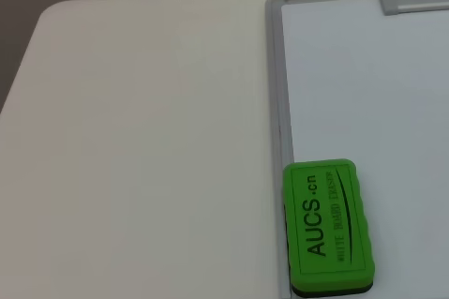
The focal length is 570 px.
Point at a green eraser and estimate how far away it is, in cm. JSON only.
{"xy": [331, 261], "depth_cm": 39.3}
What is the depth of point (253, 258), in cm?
42.7
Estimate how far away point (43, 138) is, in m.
0.51
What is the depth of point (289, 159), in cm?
48.2
